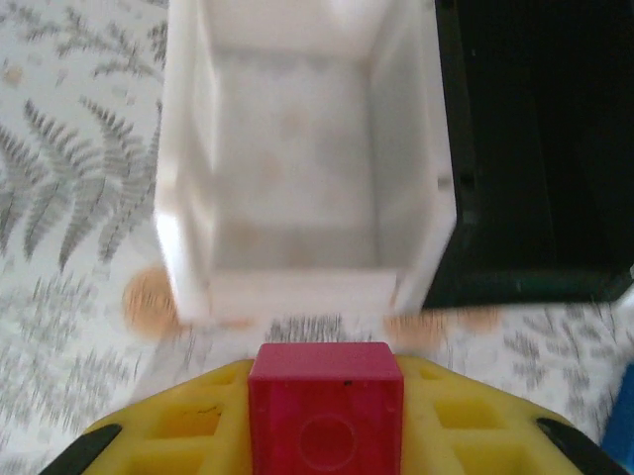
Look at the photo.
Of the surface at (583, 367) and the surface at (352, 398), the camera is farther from the surface at (583, 367).
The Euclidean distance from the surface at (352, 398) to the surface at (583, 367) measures 0.24 m.
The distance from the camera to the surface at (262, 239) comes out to 0.23 m.
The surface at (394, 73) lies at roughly 0.21 m from the camera.
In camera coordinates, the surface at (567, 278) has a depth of 0.20 m.
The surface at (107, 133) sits 0.23 m from the camera.
